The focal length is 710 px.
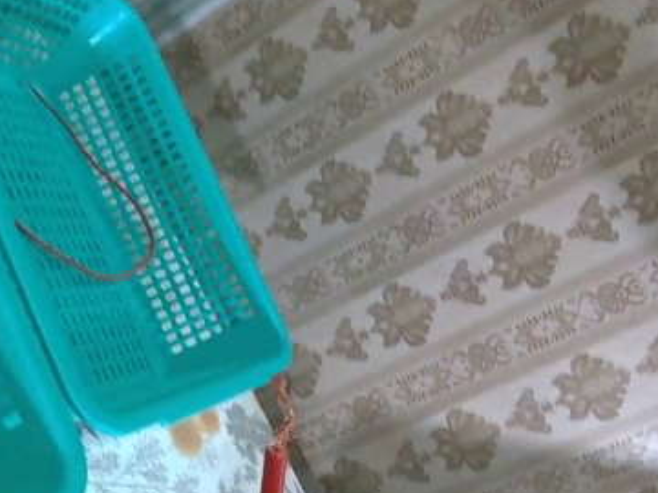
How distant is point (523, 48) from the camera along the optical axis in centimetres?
66.4

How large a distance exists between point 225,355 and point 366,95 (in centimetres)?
29.9

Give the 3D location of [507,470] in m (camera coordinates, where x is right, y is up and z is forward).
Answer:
(0.177, -0.223, 0.693)

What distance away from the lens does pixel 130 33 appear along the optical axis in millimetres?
620

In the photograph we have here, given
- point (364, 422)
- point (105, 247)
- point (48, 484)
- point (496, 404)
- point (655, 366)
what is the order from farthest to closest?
point (364, 422), point (496, 404), point (655, 366), point (105, 247), point (48, 484)

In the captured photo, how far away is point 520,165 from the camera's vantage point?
2.204ft

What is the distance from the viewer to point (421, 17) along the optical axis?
0.692m

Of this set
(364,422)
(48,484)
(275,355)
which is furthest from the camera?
(364,422)

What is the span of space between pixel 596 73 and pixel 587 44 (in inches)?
1.09

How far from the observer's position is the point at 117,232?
0.616 meters

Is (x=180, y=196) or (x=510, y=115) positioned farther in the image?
(x=510, y=115)

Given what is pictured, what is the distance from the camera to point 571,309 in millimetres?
665

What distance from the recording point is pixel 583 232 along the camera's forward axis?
657mm

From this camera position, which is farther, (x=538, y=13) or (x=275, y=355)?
(x=538, y=13)

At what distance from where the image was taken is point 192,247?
605 mm

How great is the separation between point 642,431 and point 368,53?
0.448 metres

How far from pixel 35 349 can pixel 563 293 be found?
488 millimetres

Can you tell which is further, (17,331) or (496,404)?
(496,404)

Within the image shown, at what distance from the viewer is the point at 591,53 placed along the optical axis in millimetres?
646

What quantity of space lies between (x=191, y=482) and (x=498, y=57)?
1.530 ft

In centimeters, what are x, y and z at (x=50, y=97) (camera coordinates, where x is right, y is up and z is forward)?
(-24.3, 13.0, 63.3)

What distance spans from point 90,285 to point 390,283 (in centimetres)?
29.5

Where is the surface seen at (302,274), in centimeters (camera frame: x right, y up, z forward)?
(-2.7, -3.0, 74.9)
